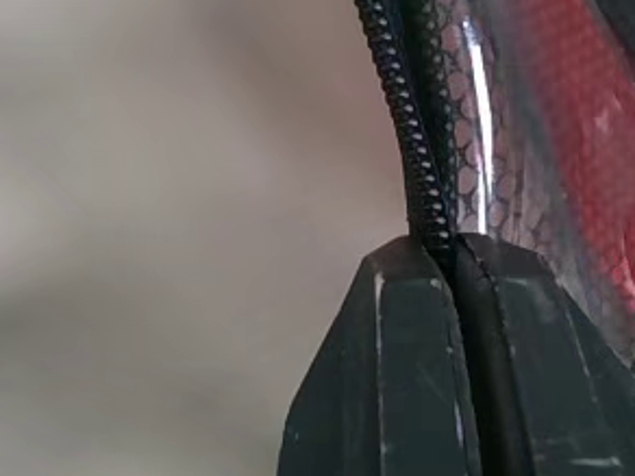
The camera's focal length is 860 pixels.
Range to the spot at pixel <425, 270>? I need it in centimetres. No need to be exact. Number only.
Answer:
8
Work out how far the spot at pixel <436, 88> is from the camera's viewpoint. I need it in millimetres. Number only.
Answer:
89
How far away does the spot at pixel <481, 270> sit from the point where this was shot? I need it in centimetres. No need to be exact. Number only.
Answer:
8
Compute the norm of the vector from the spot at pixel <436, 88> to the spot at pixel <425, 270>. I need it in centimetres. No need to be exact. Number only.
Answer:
2
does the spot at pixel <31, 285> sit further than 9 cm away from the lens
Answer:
Yes.
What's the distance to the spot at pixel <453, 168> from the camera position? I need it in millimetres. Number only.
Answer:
92
